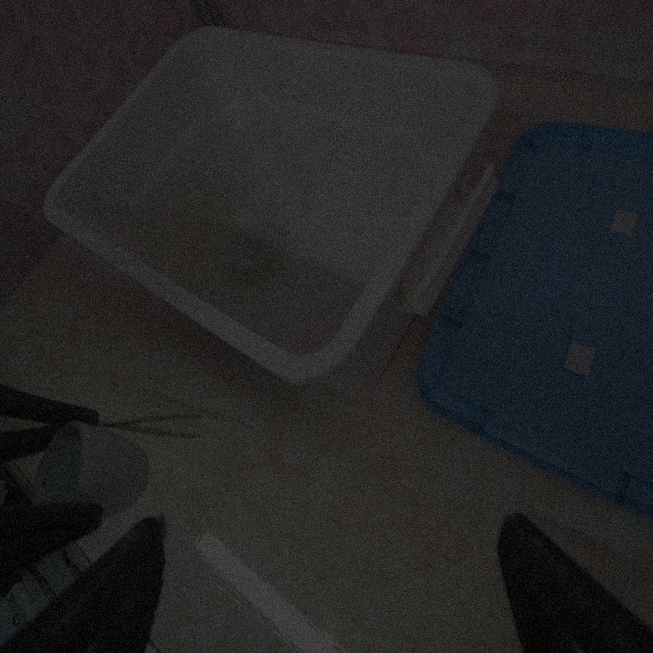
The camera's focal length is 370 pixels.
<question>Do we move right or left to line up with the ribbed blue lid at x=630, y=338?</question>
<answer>right</answer>
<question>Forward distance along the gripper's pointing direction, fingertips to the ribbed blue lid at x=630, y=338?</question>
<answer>210 millimeters</answer>
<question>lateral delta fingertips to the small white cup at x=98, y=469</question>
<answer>102 millimeters to the left</answer>
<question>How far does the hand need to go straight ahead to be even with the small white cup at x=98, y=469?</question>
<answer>59 millimeters</answer>
